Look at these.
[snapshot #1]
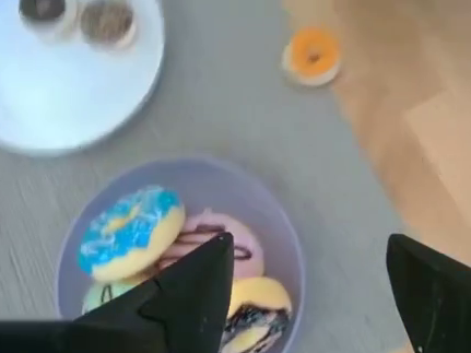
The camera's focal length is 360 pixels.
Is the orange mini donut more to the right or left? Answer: right
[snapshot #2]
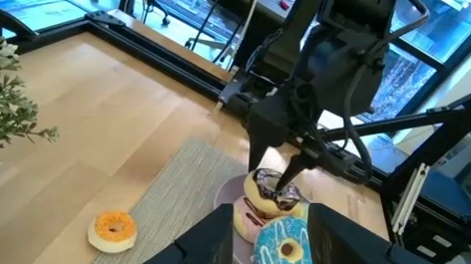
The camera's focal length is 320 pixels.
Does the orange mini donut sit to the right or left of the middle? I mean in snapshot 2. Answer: left
